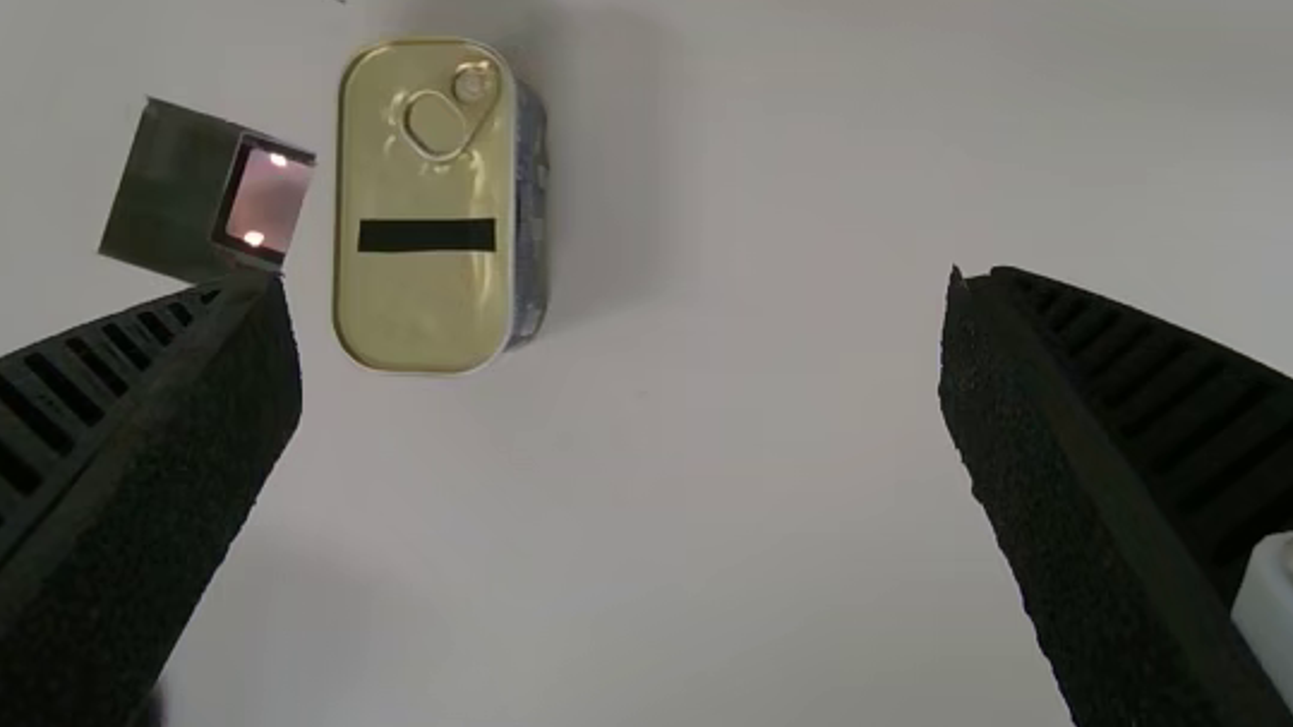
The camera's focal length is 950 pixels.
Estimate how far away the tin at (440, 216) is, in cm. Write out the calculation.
Real size ≈ 10.0 cm
Edge pixels: (438, 373), (444, 39)
Apparent size = sqrt((444 - 438)^2 + (373 - 39)^2) = 334 px
Depth = focal length * real size / apparent size = 950 * 10.0 / 334 = 28.4 cm
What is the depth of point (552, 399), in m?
0.324
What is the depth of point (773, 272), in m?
0.318
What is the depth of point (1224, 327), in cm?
30.2
